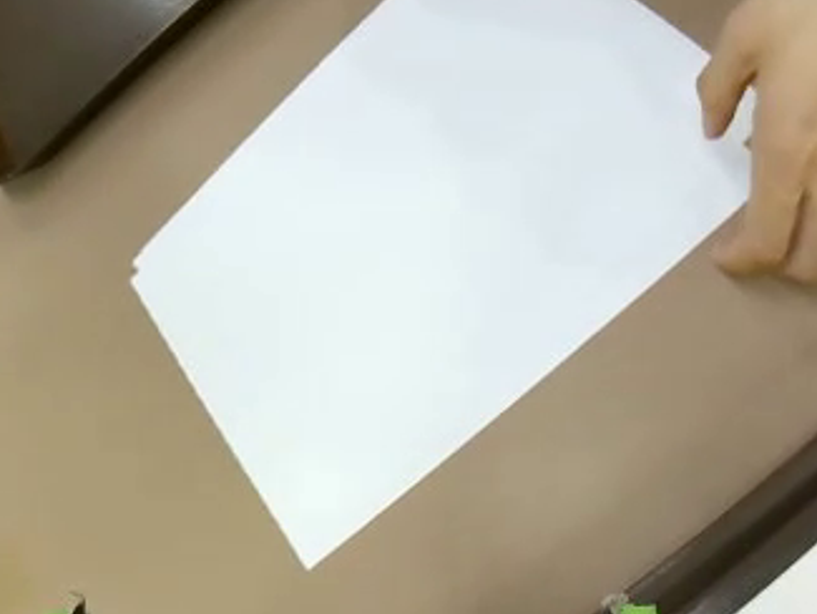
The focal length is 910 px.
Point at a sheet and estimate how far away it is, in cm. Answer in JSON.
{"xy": [493, 167], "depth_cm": 45.0}
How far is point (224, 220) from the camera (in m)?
0.512
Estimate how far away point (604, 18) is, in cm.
44.4
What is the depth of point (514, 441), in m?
0.412
